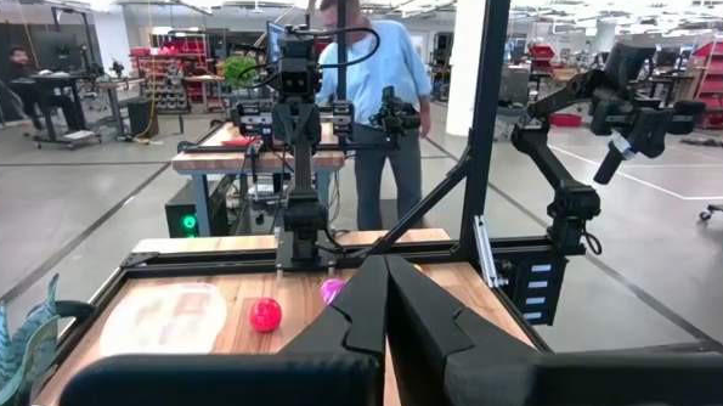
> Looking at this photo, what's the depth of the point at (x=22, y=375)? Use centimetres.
33.3 cm
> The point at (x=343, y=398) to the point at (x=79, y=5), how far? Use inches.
255.8 in
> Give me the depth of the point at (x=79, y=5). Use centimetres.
487.4 cm
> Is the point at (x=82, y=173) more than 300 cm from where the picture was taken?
yes
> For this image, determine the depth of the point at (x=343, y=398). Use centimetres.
3.5 cm
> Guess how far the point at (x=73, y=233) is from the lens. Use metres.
2.849 m
